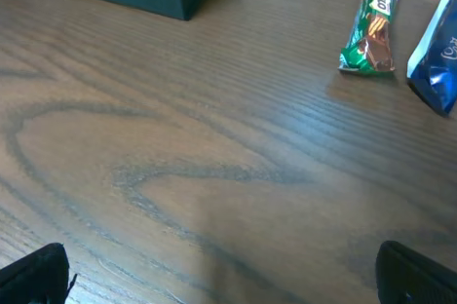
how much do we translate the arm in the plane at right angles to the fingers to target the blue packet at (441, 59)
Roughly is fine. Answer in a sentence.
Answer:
The horizontal and vertical correction to target the blue packet at (441, 59) is 13cm to the right and 4cm up.
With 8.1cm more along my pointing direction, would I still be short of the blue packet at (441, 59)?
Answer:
Yes
